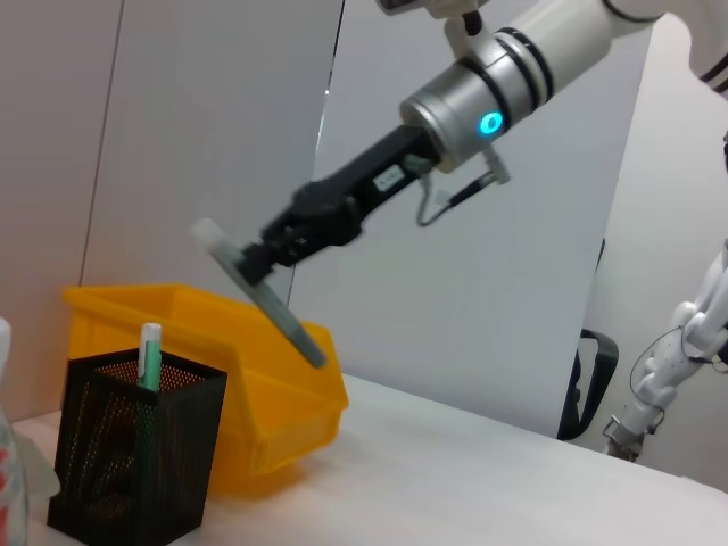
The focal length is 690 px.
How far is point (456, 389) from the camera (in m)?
0.93
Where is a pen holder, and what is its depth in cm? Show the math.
Position in the image: (134, 452)
Edge pixels: (59, 439), (212, 460)
Apparent size = √((212 - 59)² + (460 - 439)²) = 154 px
Real size ≈ 9.7 cm
Depth = focal length × real size / apparent size = 690 × 9.7 / 154 = 43.5 cm
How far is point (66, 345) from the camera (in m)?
0.63
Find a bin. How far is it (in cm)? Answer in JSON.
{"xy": [284, 404], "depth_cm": 63.0}
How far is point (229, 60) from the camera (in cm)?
74.6
